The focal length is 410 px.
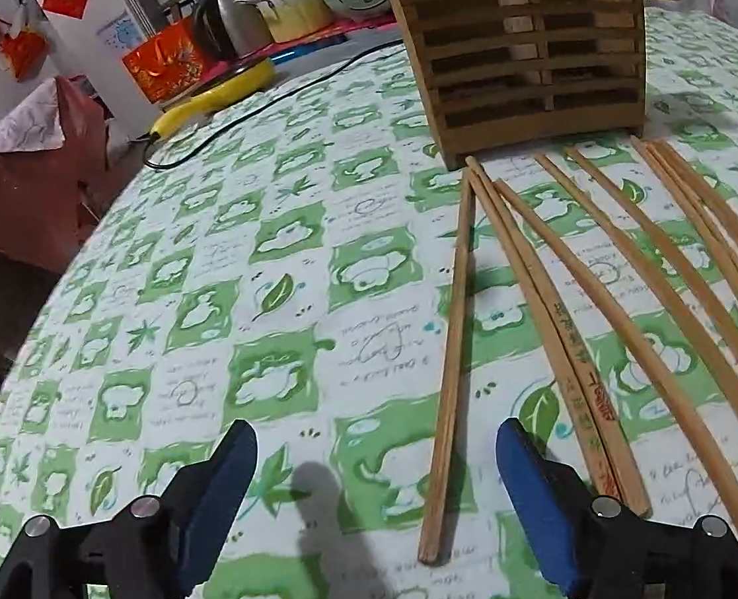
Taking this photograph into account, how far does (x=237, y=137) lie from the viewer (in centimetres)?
39.4

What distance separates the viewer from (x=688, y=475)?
87mm

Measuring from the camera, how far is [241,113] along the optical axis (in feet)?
1.564

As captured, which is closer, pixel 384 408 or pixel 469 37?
pixel 384 408

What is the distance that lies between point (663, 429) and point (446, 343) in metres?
0.085

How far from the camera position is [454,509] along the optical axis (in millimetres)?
107

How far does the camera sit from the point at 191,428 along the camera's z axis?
6.04 inches

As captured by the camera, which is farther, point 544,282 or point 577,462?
point 544,282

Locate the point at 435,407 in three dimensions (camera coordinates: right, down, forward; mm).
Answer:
(22, 36, 132)

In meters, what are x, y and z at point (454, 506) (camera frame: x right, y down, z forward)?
(0.025, 0.061, 0.107)

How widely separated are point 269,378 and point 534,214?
0.462ft

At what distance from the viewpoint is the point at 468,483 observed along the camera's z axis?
111 millimetres

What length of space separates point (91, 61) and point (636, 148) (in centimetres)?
269.7

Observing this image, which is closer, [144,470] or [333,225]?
[144,470]

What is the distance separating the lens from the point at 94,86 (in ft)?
5.983

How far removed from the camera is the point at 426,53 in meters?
0.182

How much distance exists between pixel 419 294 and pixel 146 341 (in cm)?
15.2

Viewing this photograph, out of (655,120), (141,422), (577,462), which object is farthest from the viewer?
(655,120)

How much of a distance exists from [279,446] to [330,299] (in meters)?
0.070

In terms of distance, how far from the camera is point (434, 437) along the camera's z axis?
0.124m

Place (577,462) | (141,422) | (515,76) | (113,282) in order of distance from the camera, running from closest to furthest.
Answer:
(577,462) < (141,422) < (515,76) < (113,282)

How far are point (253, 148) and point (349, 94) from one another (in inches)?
4.44

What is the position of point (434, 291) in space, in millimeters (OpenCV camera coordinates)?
(27, -3, 167)
